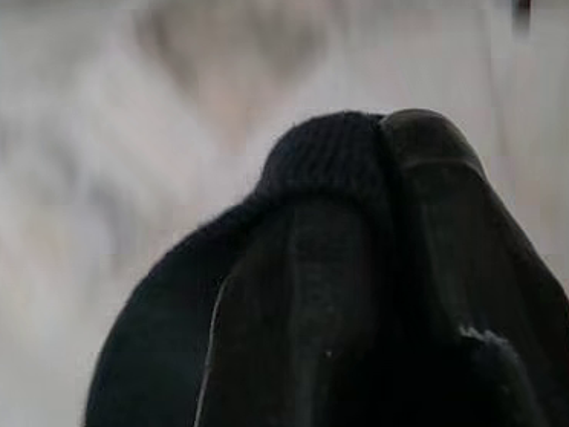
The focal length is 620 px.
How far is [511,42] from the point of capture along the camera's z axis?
865mm

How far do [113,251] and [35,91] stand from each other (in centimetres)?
30.0

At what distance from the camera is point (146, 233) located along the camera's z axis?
2.650ft

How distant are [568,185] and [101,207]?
2.010ft

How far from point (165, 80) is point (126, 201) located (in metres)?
0.20

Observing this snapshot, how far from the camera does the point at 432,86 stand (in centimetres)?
84.7

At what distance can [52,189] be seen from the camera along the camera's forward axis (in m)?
0.85

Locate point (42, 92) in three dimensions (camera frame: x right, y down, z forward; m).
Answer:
(-0.362, -0.181, 0.915)

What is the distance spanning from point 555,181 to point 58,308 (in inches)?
25.71

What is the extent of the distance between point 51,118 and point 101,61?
0.382 ft

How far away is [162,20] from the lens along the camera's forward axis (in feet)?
3.12

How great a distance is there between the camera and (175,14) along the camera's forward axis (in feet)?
3.14

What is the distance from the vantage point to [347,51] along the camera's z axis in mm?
886

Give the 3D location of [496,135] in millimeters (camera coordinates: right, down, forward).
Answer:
(283, -104, 813)

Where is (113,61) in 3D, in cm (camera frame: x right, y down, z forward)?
(-25.9, -23.0, 92.7)

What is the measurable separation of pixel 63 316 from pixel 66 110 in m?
0.30

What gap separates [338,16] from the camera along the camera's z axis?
0.92 m

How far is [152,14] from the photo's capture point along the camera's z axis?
962 millimetres
